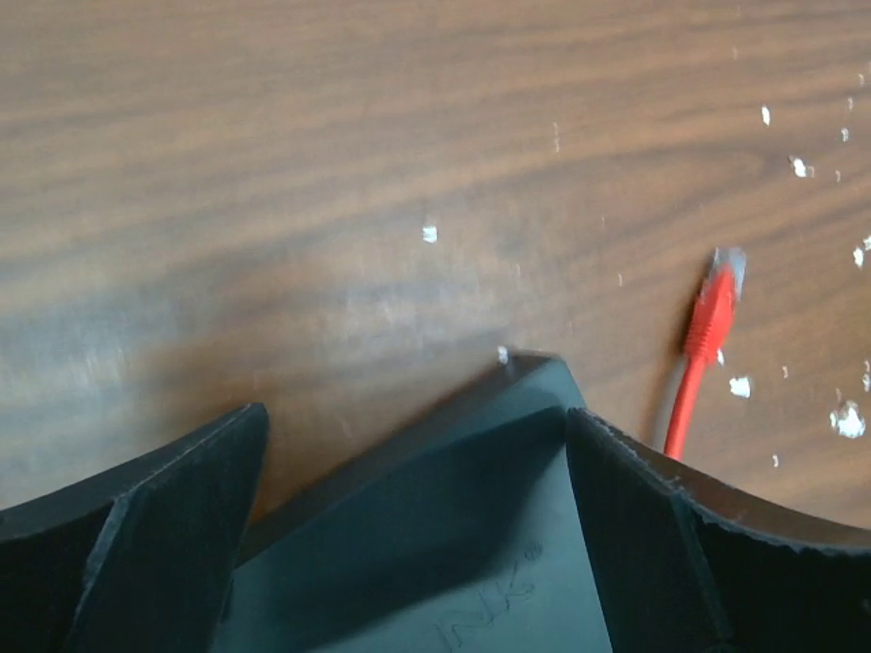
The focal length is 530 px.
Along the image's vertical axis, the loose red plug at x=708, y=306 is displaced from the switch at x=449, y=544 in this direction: up.
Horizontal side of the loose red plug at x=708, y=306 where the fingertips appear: left
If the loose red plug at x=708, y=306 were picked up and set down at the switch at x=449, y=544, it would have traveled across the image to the left.
